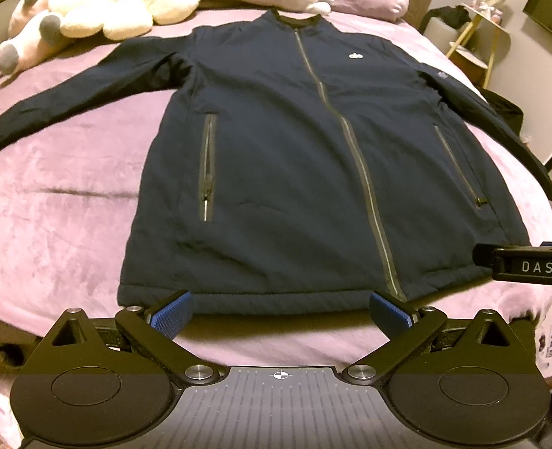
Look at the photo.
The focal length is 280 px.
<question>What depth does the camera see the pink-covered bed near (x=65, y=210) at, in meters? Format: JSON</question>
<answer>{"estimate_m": 0.276}</answer>
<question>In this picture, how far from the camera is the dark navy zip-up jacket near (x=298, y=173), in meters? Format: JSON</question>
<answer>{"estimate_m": 0.302}</answer>
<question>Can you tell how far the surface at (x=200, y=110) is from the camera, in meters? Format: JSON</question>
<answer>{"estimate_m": 0.341}</answer>
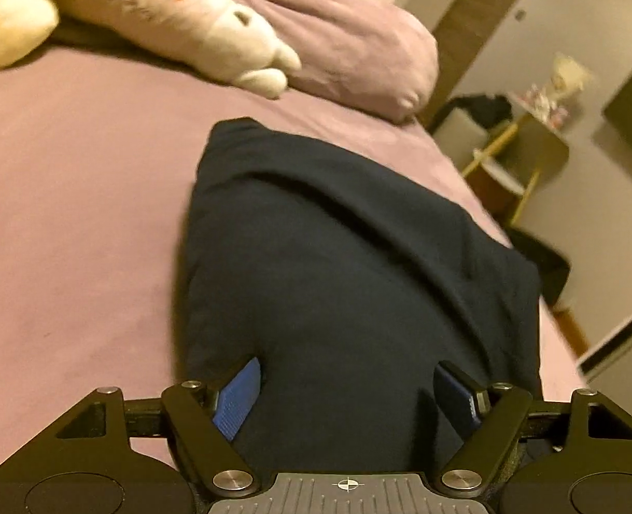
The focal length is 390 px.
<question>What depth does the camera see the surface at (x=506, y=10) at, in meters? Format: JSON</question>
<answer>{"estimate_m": 2.443}</answer>
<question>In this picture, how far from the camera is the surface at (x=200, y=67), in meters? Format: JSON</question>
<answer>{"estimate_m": 0.573}</answer>
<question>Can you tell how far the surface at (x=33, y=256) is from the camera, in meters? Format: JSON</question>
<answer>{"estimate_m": 0.235}</answer>
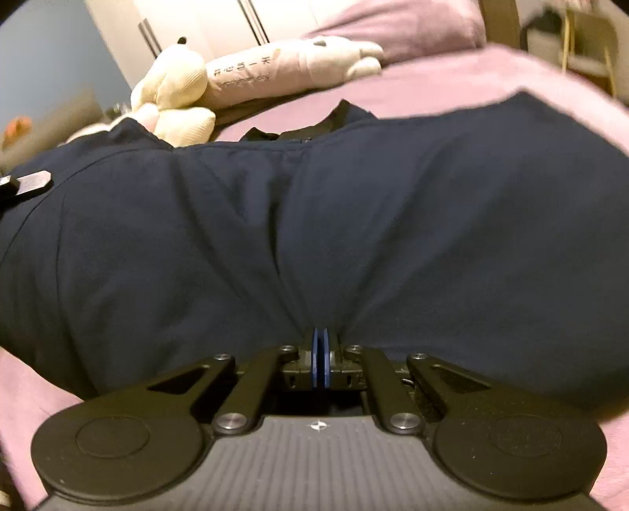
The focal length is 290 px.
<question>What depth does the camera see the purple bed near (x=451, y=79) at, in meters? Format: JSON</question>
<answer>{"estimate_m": 0.425}</answer>
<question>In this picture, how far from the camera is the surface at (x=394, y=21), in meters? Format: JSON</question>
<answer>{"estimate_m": 0.554}</answer>
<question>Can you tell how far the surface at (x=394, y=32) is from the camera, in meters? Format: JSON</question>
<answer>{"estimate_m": 0.566}</answer>
